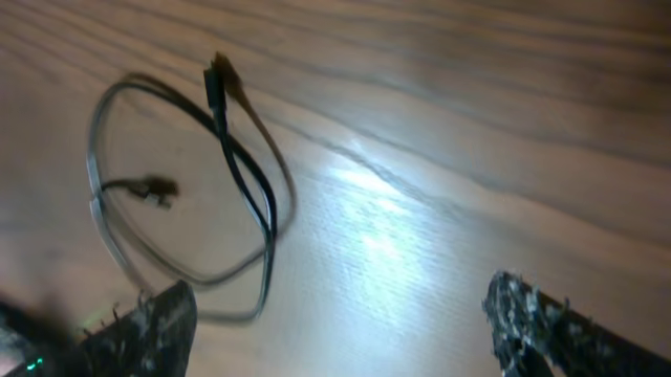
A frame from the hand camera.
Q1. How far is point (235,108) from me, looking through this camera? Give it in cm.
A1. The depth of point (235,108) is 19.0 centimetres.

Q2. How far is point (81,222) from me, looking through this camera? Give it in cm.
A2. The depth of point (81,222) is 32.0 centimetres.

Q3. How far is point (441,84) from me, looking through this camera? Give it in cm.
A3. The depth of point (441,84) is 14.2 centimetres.

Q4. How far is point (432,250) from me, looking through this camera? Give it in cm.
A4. The depth of point (432,250) is 17.6 centimetres.

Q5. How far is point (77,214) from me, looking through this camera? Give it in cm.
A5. The depth of point (77,214) is 31.6 centimetres.

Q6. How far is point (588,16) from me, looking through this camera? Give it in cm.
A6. The depth of point (588,16) is 11.4 centimetres.

